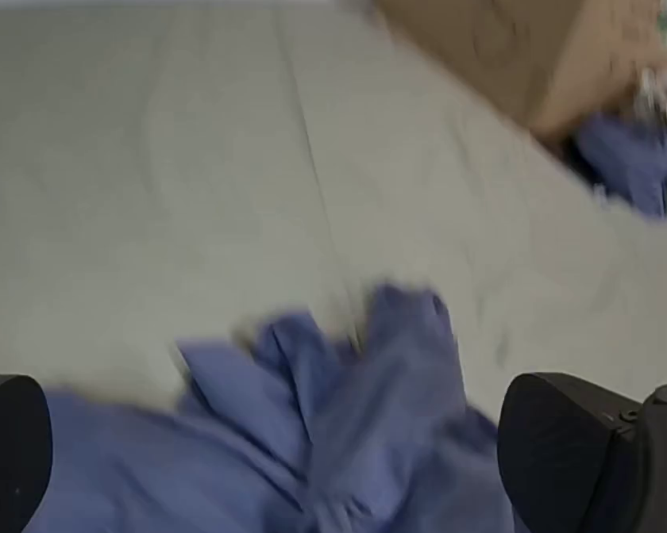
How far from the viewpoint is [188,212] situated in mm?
409

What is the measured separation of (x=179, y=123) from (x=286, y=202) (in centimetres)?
17.3

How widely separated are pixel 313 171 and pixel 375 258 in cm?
13.2

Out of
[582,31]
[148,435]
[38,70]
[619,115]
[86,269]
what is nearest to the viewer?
[148,435]

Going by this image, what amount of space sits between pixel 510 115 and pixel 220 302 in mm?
607

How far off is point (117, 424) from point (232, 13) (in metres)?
0.764

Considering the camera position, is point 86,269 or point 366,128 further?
point 366,128

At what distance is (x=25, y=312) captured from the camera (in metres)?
0.299

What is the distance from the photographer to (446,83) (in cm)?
73.5

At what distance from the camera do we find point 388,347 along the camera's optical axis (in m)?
0.323

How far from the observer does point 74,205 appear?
1.229 feet

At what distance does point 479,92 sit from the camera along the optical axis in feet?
2.492

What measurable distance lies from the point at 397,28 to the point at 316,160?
0.569 meters

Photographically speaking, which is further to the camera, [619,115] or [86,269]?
[619,115]

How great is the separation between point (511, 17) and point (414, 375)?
25.62 inches

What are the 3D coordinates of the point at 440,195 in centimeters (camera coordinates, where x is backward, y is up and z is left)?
(-51.5, 7.9, -12.6)

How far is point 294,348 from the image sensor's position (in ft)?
1.058

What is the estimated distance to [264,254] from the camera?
15.74 inches

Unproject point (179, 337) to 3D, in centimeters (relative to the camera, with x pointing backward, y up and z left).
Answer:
(-33.0, -5.7, 11.5)

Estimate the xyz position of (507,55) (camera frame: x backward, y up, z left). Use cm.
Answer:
(-68.7, 34.9, -31.4)

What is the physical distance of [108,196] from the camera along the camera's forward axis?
394 mm

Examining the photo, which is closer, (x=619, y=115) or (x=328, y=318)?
(x=328, y=318)

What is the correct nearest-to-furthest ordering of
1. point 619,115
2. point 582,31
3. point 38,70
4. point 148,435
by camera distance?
1. point 148,435
2. point 38,70
3. point 582,31
4. point 619,115
